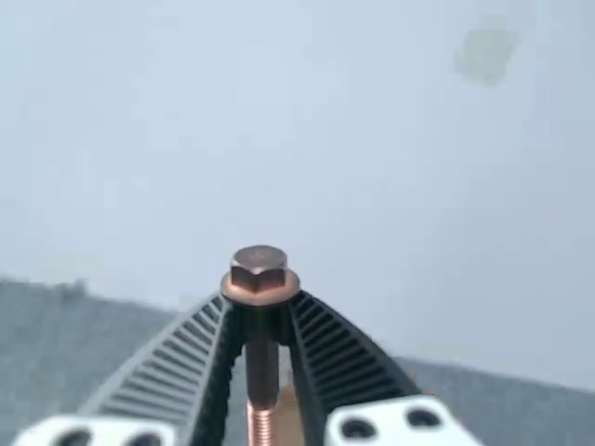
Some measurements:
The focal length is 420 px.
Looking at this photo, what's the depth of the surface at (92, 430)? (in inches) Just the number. 2.7
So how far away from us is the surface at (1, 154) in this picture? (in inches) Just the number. 16.8
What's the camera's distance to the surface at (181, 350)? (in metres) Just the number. 0.092
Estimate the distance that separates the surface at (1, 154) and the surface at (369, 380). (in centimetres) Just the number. 47.7
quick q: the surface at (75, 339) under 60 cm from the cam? yes
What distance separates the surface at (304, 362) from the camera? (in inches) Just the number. 3.6
